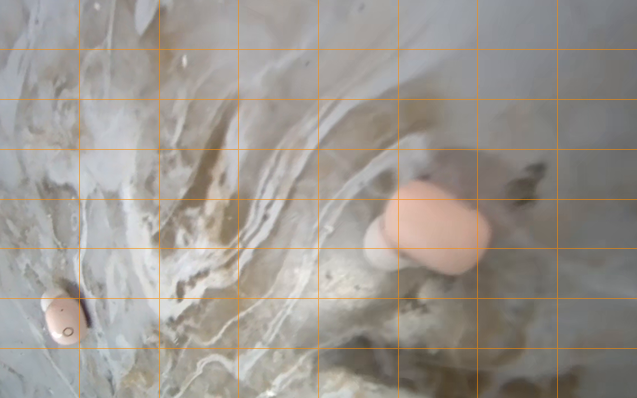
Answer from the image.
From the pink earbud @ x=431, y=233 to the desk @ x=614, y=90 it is 3.8 cm.
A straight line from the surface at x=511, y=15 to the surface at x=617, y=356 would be 6.5 cm long.
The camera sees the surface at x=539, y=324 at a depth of 7.7 cm.
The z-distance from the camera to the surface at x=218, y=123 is 11.4 cm.
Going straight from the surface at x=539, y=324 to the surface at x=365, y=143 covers 5.4 cm.
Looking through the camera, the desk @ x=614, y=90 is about 6.6 cm away.
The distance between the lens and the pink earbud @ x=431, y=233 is 7.3 cm.
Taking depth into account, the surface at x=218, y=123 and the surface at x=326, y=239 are 4.5 cm apart.
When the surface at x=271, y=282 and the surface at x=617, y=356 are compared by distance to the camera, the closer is the surface at x=617, y=356.
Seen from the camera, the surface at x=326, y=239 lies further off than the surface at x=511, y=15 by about 3.0 cm.
